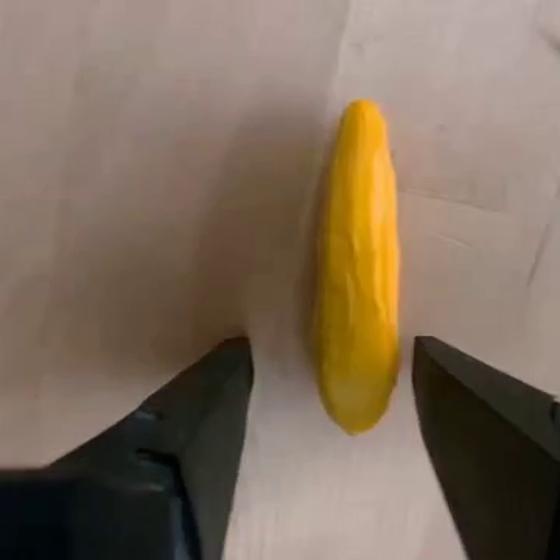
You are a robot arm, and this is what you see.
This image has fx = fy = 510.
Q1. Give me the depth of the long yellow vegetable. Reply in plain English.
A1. Maybe 4 inches.

